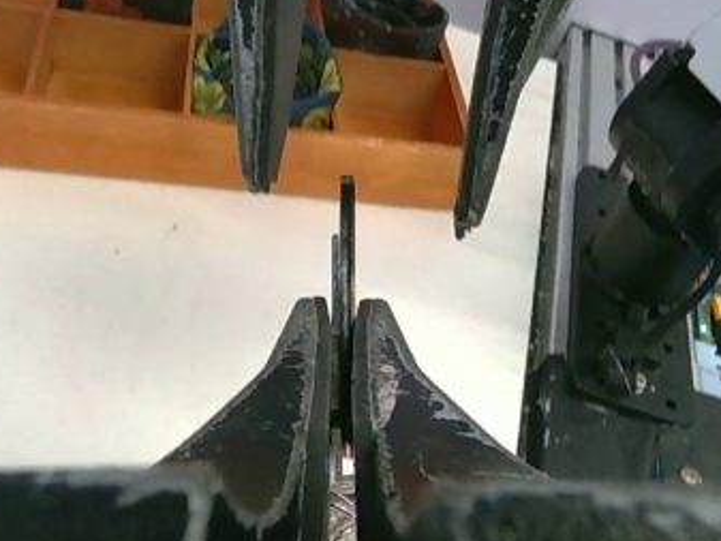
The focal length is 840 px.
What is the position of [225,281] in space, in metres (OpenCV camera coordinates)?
(-0.071, 0.005, 0.442)

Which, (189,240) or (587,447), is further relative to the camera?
(189,240)

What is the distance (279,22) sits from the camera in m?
0.142

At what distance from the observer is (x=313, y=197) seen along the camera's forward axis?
0.497 metres

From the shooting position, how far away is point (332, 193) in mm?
497

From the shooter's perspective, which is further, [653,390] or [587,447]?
[653,390]

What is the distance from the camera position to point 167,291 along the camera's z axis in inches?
16.81

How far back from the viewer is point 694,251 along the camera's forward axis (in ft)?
1.460

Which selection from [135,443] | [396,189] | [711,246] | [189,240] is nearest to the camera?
[135,443]

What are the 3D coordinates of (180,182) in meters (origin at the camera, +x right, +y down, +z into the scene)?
(-0.103, -0.050, 0.476)

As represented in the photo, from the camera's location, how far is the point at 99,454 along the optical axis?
0.362 meters

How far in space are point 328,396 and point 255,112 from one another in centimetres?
6.4

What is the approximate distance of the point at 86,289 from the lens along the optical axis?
0.416m

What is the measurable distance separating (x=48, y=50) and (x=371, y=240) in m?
0.221

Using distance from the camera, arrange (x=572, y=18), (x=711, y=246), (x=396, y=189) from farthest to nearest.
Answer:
(x=572, y=18) > (x=396, y=189) > (x=711, y=246)

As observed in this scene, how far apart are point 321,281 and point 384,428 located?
0.372 meters

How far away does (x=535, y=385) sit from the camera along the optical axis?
45.0cm

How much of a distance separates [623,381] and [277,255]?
19.9 centimetres

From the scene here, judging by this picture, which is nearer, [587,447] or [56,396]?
[56,396]

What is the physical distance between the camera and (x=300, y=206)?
492 mm

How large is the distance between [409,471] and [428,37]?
0.494 meters

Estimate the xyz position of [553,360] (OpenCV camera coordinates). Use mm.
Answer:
(104, 48, 458)

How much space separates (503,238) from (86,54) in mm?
280
